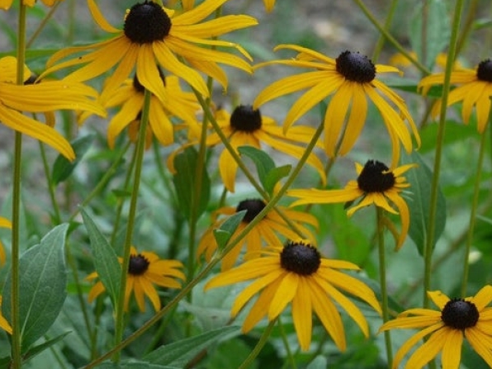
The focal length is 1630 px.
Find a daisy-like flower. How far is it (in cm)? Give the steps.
Location: (158, 47)
Opposite edges: (48, 62), (256, 22)
Size in pixels = sqrt((256 - 48)^2 + (62 - 22)^2) = 212 px
Physical size: about 6.9 cm
Distance from the camera = focal length * physical size / size in pixels = 1630 * 6.9 / 212 = 53.1 cm
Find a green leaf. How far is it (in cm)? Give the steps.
Location: (39, 286)
Opposite edges: (22, 350), (57, 226)
Size in pixels = sqrt((57 - 22)^2 + (350 - 226)^2) = 129 px
Physical size: about 4.4 cm
Distance from the camera = focal length * physical size / size in pixels = 1630 * 4.4 / 129 = 55.6 cm
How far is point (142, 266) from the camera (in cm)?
66.3
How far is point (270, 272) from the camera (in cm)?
57.6
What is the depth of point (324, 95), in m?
0.550
